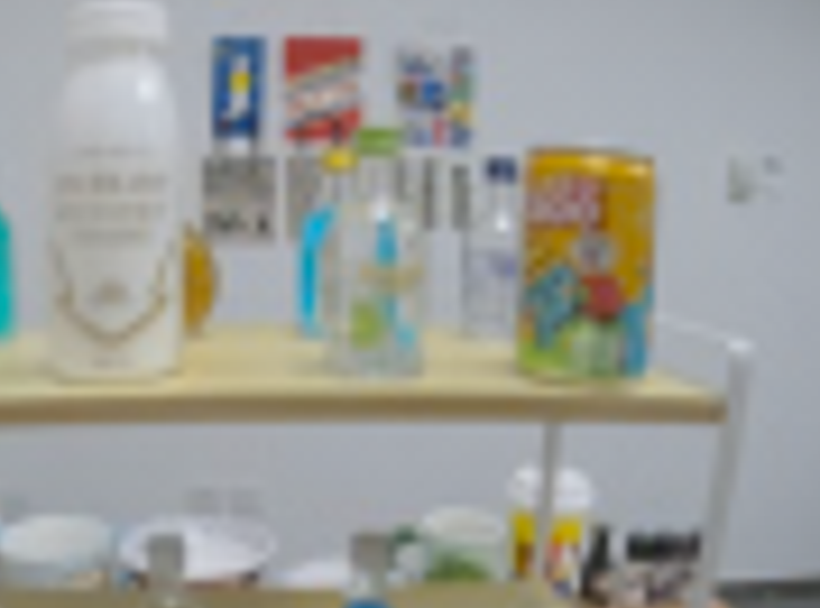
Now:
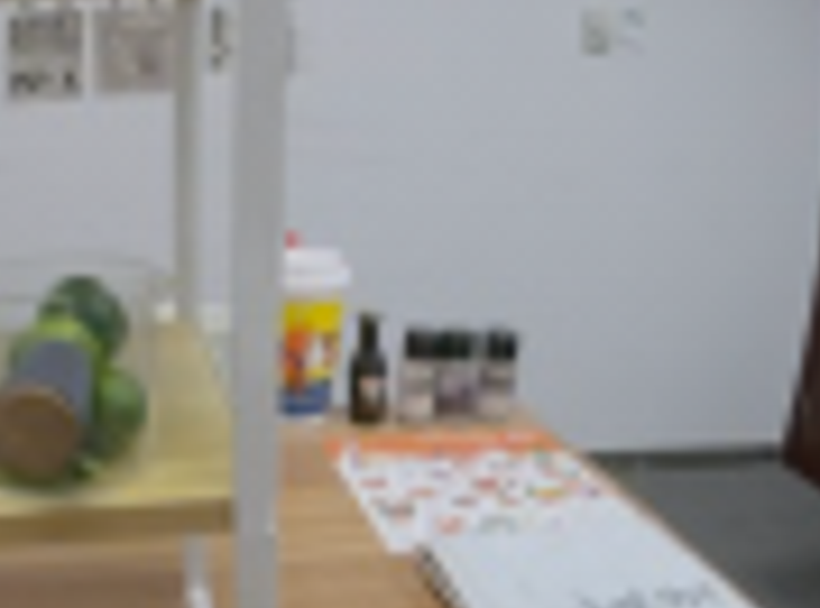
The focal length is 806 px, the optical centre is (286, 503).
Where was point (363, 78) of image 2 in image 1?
hidden
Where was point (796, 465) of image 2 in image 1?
out of view
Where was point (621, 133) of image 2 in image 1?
[761, 280]
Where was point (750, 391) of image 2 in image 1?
out of view
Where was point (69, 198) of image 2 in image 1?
hidden
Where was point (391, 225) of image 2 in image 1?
hidden
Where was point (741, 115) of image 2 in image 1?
out of view
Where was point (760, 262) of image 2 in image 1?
out of view
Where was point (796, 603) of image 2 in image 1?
out of view
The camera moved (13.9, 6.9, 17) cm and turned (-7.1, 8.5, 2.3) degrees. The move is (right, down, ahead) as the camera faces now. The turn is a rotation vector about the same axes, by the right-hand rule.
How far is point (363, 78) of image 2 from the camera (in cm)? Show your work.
In image 1: hidden, so can't triangulate
Estimated depth ≈ 183.5 cm
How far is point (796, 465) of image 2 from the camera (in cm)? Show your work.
In image 1: out of view, so can't triangulate
Estimated depth ≈ 258.3 cm
